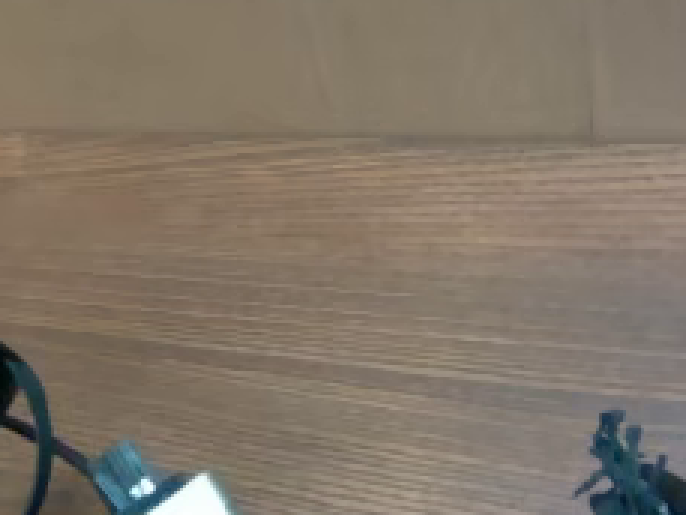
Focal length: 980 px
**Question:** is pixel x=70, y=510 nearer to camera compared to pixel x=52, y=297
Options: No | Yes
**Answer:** Yes

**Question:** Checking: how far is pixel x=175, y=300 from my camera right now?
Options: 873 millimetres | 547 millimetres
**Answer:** 547 millimetres

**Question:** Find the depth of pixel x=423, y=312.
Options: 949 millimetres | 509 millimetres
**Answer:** 509 millimetres

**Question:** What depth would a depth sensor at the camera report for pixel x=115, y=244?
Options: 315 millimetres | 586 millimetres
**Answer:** 586 millimetres

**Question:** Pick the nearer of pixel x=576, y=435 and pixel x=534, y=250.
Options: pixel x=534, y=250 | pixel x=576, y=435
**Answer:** pixel x=576, y=435

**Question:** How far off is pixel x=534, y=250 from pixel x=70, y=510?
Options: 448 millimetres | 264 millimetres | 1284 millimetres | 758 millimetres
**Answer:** 264 millimetres

